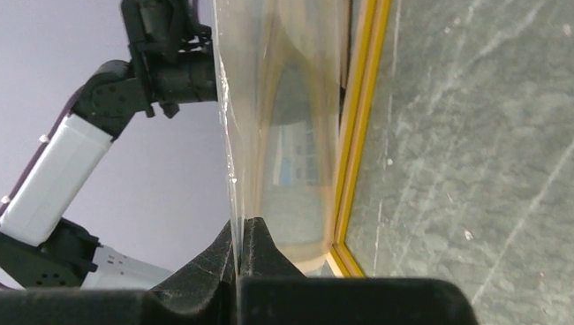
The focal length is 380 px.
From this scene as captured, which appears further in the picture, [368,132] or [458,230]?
[368,132]

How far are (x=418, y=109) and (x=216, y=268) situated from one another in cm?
26.9

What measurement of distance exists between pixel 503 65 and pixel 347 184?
21.9cm

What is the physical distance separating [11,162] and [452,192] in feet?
2.756

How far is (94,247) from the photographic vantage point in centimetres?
51.4

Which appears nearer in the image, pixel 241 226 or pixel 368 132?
pixel 241 226

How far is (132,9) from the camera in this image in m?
0.375

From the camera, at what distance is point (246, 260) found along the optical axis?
0.310 ft

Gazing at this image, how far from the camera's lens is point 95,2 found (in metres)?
0.742

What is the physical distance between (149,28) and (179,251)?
61.0cm

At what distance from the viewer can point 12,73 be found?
72.8 cm

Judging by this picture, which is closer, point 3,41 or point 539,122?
point 539,122

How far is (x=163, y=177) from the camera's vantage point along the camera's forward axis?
0.828m

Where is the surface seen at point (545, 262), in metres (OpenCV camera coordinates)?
(0.136, 0.053, 0.207)

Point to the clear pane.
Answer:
[270, 71]

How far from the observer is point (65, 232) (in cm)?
49.1

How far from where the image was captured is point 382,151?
0.372 metres

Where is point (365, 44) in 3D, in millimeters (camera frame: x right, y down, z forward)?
(74, -113, 377)
